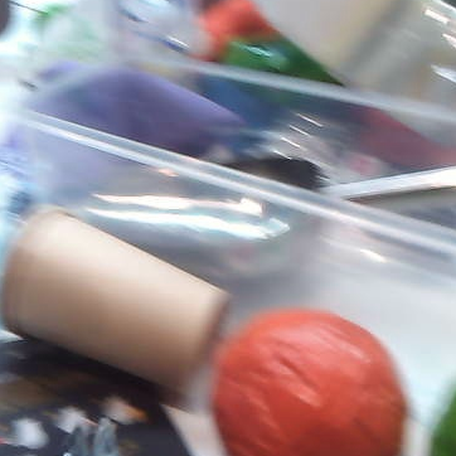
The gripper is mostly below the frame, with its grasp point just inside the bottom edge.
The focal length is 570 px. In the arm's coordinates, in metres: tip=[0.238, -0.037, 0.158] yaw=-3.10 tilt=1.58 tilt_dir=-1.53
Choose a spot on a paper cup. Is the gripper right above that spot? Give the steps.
Paper cup: pixel (107, 300)
Going straight down, the gripper lands: below the picture
Gap right in the picture ~ -0.010 m
Gap up in the picture ~ 0.147 m
Picture right, in the arm's axes = (cos(yaw), sin(yaw)) = (cos(-3.10), sin(-3.10)) = (-0.999, -0.042)
Picture up, in the arm's axes = (-sin(yaw), cos(yaw)) = (0.042, -0.999)
Move = gap right * picture right + gap up * picture up = -0.010 * (-0.999, -0.042) + 0.147 * (0.042, -0.999) = (0.016, -0.146) m
Target = tip + move = (0.238, -0.037) + (0.016, -0.146) = (0.254, -0.183) m
Distance to move = sqrt(0.016**2 + (-0.146)**2) = 0.147 m
Lined up (within 0.02 m)? 0.147 >= 0.02, so no
